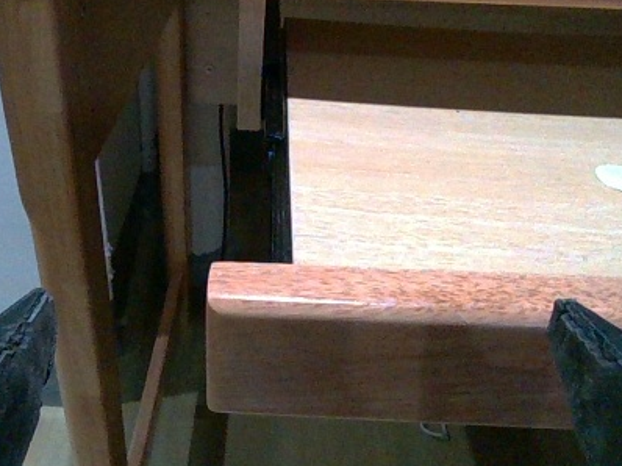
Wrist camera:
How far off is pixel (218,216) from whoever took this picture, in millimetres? 1001 millimetres
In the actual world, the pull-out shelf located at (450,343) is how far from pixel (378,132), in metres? 0.15 metres
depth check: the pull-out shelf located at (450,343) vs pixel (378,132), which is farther pixel (378,132)
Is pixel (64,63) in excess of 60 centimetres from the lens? no
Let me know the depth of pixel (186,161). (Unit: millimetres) 923 millimetres
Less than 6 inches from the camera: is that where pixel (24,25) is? no
